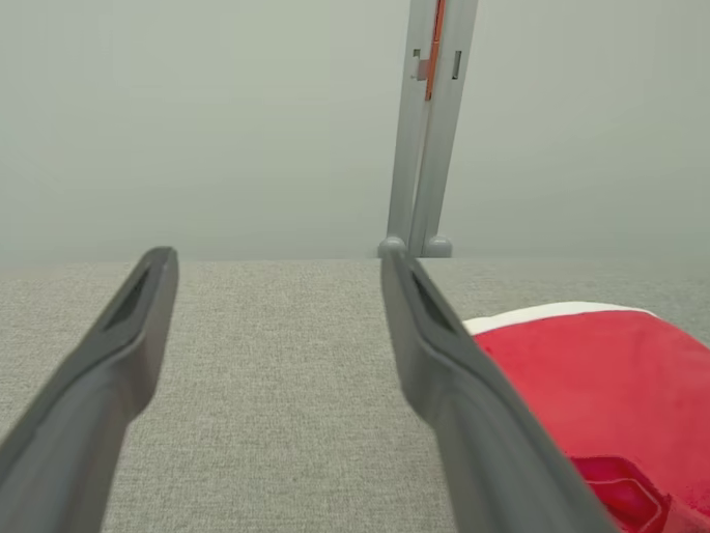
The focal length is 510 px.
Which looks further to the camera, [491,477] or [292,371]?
[292,371]

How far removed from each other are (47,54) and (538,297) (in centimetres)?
60.5

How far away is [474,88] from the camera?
67.3cm

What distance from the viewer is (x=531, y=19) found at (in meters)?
0.639

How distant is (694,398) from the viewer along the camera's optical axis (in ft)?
0.819

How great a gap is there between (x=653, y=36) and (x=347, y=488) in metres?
0.685

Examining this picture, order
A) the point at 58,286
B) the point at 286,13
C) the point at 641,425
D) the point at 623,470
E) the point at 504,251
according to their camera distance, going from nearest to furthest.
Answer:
the point at 623,470
the point at 641,425
the point at 58,286
the point at 286,13
the point at 504,251

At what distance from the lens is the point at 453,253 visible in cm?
79.8

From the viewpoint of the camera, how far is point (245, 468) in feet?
0.798

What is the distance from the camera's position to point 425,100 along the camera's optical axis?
2.213 feet

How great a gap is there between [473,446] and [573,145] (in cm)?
73.8

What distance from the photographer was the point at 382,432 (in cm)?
27.2

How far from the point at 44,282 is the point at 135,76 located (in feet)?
1.092

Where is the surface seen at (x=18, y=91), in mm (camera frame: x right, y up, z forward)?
(-429, 225, 574)

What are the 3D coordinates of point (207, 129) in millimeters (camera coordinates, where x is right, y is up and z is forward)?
(-193, 182, 641)

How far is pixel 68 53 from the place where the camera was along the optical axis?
0.564 m

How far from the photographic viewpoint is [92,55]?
57.0 centimetres

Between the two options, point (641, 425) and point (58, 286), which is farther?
point (58, 286)

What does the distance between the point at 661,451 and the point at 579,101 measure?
58.4 cm

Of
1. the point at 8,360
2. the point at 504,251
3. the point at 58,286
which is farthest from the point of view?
the point at 504,251

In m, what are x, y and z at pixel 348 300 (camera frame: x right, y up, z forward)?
(-0.006, -0.024, 0.382)

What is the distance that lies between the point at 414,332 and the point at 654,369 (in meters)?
0.222
